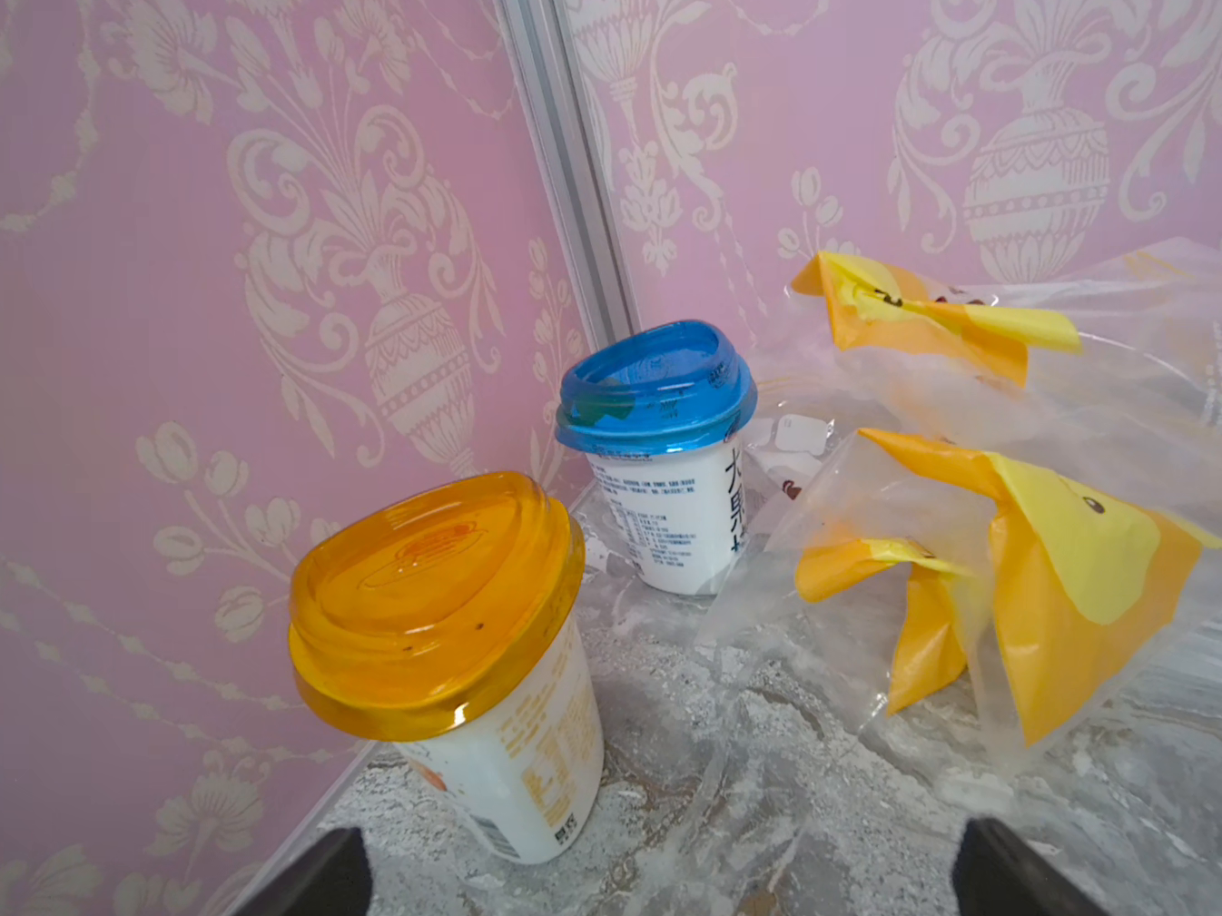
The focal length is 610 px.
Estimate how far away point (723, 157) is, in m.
0.460
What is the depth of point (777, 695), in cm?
25.8
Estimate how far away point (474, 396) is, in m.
0.423
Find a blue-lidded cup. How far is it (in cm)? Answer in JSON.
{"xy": [656, 407], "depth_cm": 26.3}
